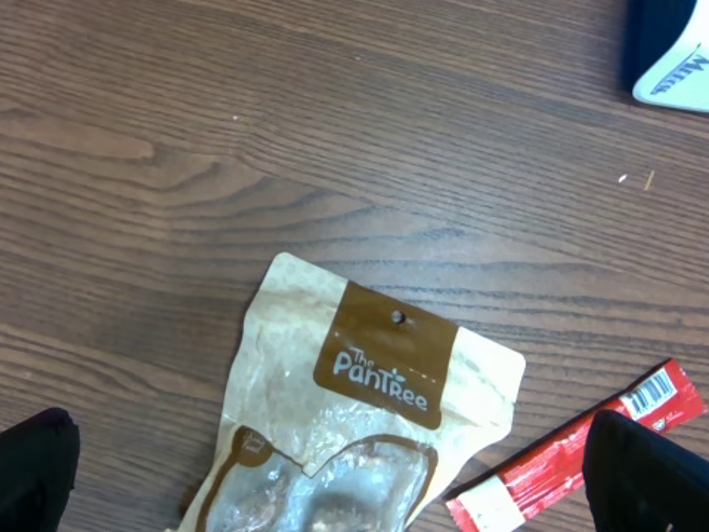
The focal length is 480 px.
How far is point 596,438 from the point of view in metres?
0.088

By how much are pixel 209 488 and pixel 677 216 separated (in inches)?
12.48

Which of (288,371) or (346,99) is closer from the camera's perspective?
(288,371)

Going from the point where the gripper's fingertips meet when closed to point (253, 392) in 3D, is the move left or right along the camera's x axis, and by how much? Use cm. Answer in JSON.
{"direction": "left", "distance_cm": 4.8}

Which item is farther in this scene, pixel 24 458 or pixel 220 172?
pixel 220 172

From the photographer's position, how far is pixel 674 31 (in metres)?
0.258

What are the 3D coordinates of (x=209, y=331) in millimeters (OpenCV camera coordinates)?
(-84, 38, 272)

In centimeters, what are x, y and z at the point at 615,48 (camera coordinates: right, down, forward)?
(16.3, -13.7, 30.9)

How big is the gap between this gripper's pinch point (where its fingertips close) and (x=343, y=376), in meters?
0.153

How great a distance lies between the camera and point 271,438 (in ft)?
0.829

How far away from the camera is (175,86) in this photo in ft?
0.922

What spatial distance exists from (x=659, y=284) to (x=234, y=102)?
0.279 metres

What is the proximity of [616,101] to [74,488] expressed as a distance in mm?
395

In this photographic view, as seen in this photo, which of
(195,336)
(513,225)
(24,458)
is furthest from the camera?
(513,225)

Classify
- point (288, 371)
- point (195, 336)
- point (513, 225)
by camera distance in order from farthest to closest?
point (513, 225), point (195, 336), point (288, 371)

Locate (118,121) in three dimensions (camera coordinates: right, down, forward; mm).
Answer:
(-140, -86, 276)

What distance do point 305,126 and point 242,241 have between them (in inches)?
3.09

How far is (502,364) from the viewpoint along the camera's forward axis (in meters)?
0.283

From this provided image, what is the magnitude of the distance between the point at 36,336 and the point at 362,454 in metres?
0.196

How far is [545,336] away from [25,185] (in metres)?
0.319

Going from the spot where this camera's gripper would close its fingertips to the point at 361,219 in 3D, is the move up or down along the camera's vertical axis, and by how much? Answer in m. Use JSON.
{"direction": "up", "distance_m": 0.061}

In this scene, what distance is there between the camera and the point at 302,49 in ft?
0.953

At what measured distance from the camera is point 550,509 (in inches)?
11.07

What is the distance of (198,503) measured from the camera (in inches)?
9.84

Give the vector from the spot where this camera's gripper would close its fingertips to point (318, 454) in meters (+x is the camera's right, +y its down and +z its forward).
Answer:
(-0.012, 0.064, 0.154)

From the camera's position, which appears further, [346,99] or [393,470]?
[346,99]

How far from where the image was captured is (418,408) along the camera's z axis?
251 mm
